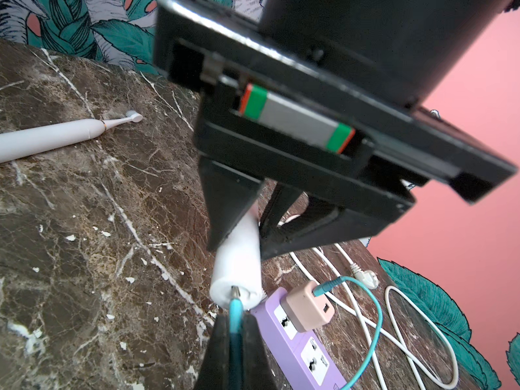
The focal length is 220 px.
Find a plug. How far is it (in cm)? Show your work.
Location: (310, 310)
Edge pixels: (289, 319), (325, 296)
Apparent size = √((325 − 289)² + (319 − 296)²) = 43 px
Real size ≈ 5.0 cm
Depth = focal length × real size ÷ apparent size = 220 × 5.0 ÷ 43 = 25.6 cm
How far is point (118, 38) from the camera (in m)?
0.450
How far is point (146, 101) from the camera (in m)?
0.420
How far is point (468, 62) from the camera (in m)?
0.437
